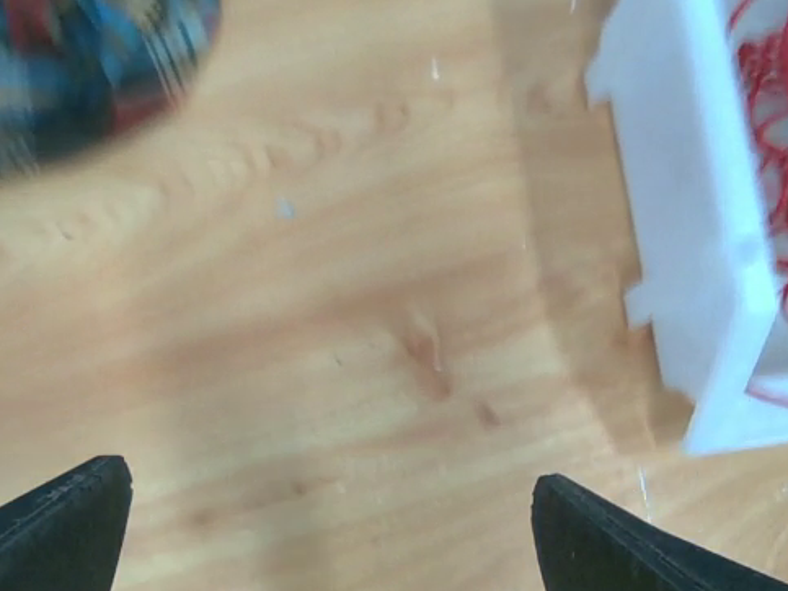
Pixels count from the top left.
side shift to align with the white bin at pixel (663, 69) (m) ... right by 0.105
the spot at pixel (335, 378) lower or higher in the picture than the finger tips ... higher
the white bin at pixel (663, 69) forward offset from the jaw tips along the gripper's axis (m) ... 0.145
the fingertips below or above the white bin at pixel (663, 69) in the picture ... below
